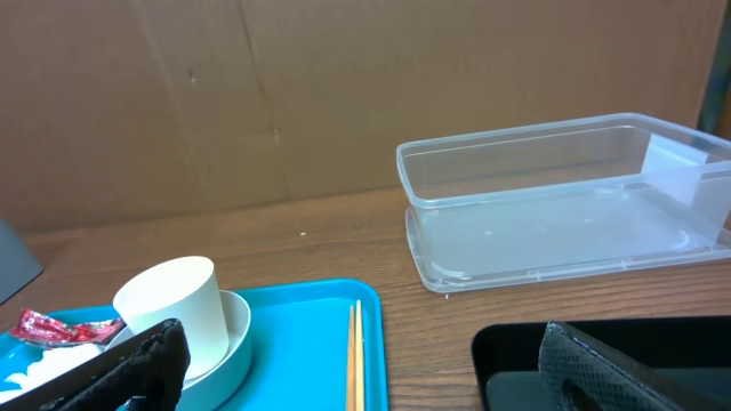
Seen from the camera, in which direction would pushing the small white cup at (x=166, y=290) sideways first bring it nearer to the red wrapper at (x=41, y=331): right or left?

left

Would a gripper moving from the small white cup at (x=166, y=290) to the red wrapper at (x=41, y=331) need to go leftward in the frame?

yes

